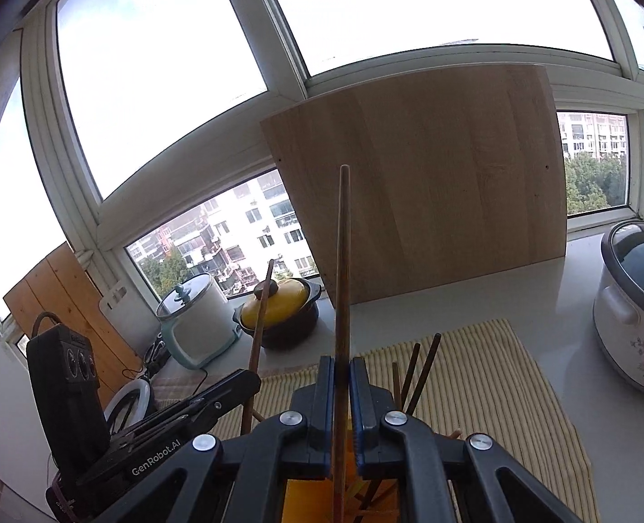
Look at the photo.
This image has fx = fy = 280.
| the large wooden board at <425, 189> depth from viewpoint | 458 mm |
| camera range to the yellow tub at <298, 506> | 195 mm |
| range to the point at <373, 114> | 415 mm |
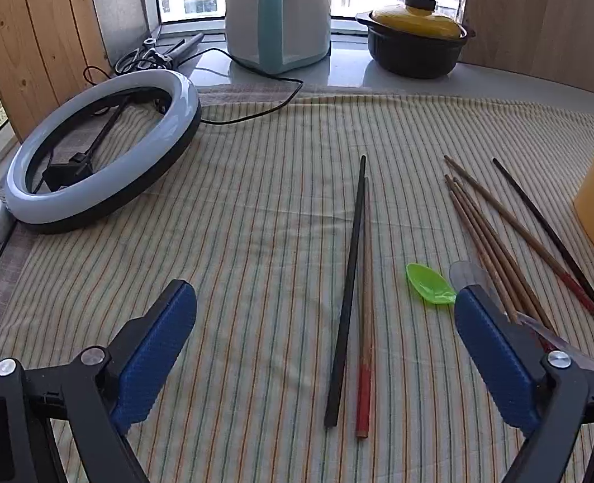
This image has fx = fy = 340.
| the black chopstick at <348, 291> depth from viewpoint | 235 mm |
| camera range to the red-tipped chopstick at <366, 313> | 223 mm |
| range to the green spoon at <429, 284> | 236 mm |
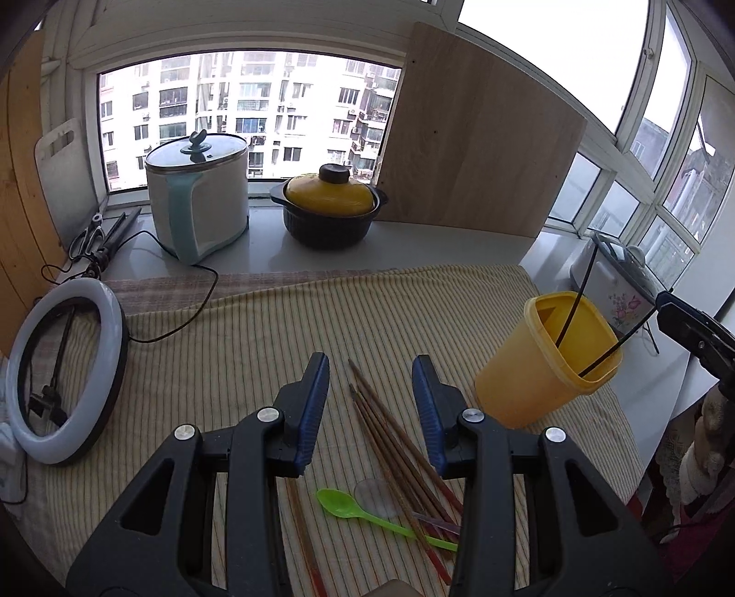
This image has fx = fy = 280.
| the lime-green spoon at <337, 503> depth from viewpoint | 198 mm |
| camera range to the yellow tub at <542, 363> | 213 mm |
| range to the black pot at <329, 207> | 400 mm |
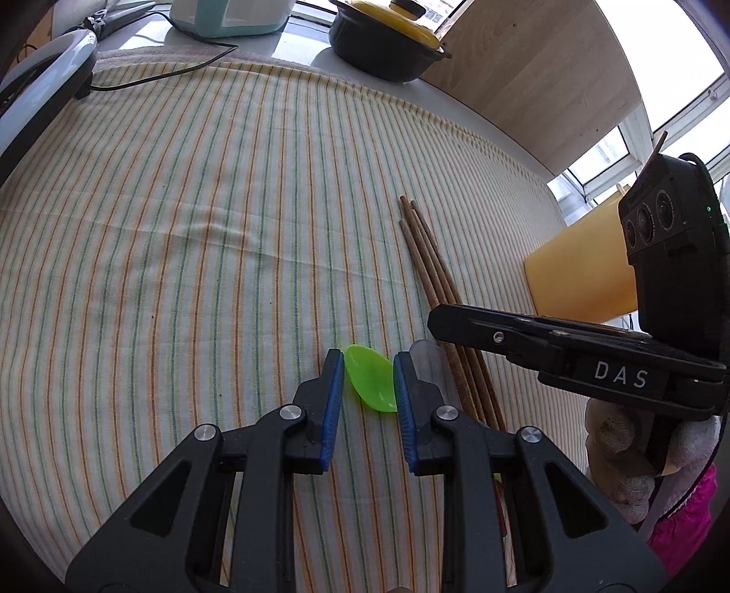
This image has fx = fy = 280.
| the green plastic spoon at <371, 377> depth from viewpoint | 126 mm |
| camera range to the point at <383, 325> | 147 mm |
| range to the striped cloth at <205, 227> | 117 mm |
